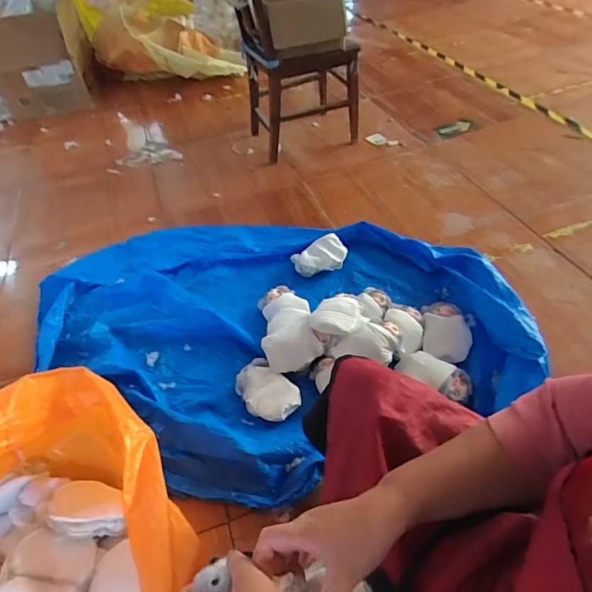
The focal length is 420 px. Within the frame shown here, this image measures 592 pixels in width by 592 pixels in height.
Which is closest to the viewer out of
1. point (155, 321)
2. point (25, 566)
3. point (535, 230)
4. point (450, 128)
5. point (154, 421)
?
point (25, 566)

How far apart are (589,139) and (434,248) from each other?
99.2 cm

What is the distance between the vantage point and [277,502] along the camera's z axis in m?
0.898

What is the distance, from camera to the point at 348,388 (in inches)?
22.66

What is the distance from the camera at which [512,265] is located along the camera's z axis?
4.373 ft

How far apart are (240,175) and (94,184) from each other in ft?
2.170

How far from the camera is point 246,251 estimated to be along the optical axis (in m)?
1.458

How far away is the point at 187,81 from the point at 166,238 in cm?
141.5

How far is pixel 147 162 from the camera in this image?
196.7cm

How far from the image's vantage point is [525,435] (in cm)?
40.1

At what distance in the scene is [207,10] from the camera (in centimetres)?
236.0

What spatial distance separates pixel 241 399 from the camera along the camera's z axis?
1064 millimetres

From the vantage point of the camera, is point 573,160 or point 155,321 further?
point 573,160

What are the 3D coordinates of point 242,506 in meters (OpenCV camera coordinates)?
(-0.117, 0.460, 0.926)

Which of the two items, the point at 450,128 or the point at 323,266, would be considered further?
the point at 450,128

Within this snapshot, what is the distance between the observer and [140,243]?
59.57 inches

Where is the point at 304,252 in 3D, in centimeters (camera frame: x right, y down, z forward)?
(2.6, -14.0, 136.6)

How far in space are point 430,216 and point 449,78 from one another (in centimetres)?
122.2

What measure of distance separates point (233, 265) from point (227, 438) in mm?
639

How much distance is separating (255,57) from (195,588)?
1.842 metres

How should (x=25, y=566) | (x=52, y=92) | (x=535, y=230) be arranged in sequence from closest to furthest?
(x=25, y=566) → (x=535, y=230) → (x=52, y=92)

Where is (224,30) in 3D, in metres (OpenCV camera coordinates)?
(-0.411, -1.522, 2.427)

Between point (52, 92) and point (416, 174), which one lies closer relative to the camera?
point (416, 174)
